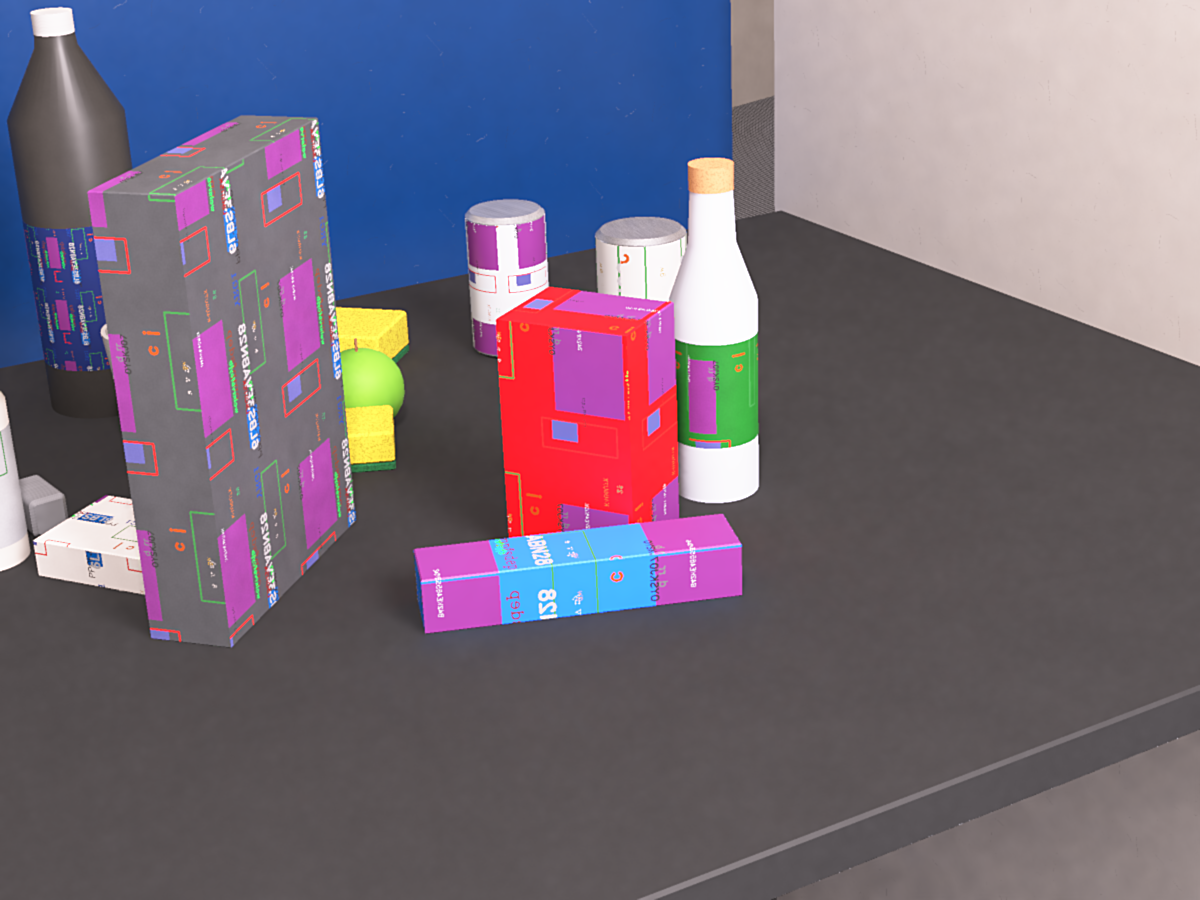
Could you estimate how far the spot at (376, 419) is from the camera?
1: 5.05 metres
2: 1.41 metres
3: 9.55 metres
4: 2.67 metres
2
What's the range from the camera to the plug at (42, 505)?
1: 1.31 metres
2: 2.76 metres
1
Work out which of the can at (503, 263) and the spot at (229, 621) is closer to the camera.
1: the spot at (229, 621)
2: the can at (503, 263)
1
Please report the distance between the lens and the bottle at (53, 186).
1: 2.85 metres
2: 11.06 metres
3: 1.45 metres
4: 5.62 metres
3
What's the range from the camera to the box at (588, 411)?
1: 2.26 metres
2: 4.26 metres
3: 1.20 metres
3
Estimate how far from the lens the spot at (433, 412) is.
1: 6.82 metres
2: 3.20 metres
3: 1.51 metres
3
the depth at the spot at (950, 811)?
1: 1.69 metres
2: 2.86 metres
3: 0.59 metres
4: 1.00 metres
4
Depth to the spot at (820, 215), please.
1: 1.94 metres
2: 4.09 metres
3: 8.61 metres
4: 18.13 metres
1
